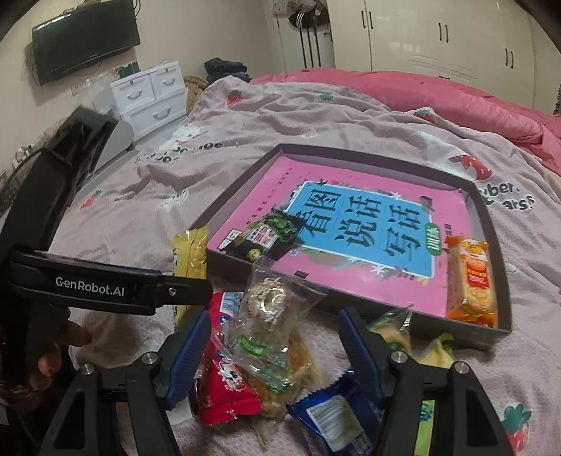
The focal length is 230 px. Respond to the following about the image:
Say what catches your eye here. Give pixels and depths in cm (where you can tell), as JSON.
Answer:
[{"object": "clear wrapped snack", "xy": [269, 319]}, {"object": "pink quilt", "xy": [448, 97]}, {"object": "orange wafer pack", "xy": [471, 281], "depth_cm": 13.7}, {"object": "red pack", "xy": [224, 387], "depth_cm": 10.6}, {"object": "shallow grey tray", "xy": [499, 274]}, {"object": "yellow Alpenliebe pack", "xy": [190, 251], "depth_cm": 17.7}]

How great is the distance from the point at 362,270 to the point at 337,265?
23mm

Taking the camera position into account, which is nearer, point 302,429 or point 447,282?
point 302,429

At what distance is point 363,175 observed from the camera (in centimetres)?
30.9

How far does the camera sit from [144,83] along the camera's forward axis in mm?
1022

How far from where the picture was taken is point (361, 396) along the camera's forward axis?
93 millimetres

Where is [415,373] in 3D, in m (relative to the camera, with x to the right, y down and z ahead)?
(0.047, 0.049, 0.058)

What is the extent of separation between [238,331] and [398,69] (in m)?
2.692

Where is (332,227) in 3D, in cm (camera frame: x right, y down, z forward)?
(5.4, -0.1, 23.5)

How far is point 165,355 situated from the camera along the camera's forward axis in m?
0.069

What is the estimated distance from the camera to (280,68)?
281.5cm

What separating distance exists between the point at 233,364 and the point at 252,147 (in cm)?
36.5

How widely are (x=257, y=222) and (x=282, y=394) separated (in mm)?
155

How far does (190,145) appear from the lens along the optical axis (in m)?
0.428

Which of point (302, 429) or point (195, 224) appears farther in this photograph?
point (195, 224)

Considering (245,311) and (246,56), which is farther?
(246,56)

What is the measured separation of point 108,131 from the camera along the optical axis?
9.9 cm

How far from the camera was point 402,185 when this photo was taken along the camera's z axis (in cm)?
28.2
